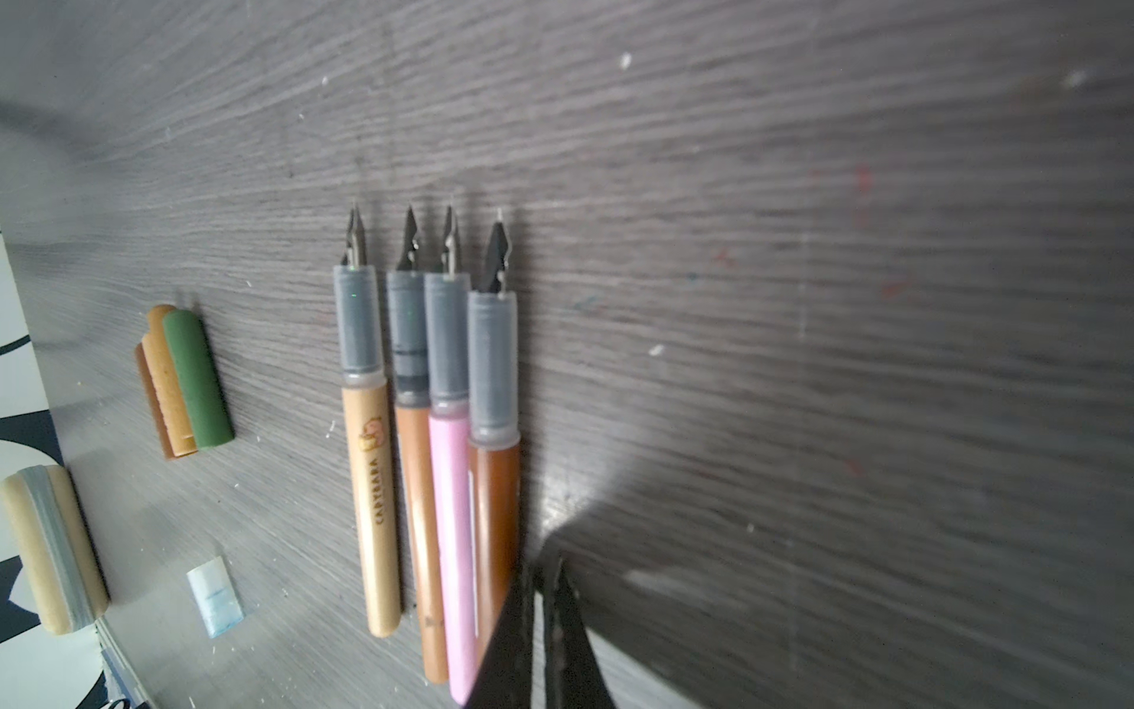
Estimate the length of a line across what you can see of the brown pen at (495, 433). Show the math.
Physical size ≈ 1.0 cm
Endpoints: (470, 433), (518, 433)
Apparent size = 518 − 470 = 48 px
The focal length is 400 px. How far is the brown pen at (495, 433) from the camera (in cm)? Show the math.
Distance from the camera = focal length × physical size ÷ apparent size = 400 × 1.0 ÷ 48 = 8.3 cm
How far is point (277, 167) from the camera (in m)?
0.125
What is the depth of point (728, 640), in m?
0.076
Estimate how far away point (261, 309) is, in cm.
14.6
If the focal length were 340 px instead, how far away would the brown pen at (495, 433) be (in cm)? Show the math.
Distance from the camera = focal length × physical size ÷ apparent size = 340 × 1.0 ÷ 48 = 7.1 cm
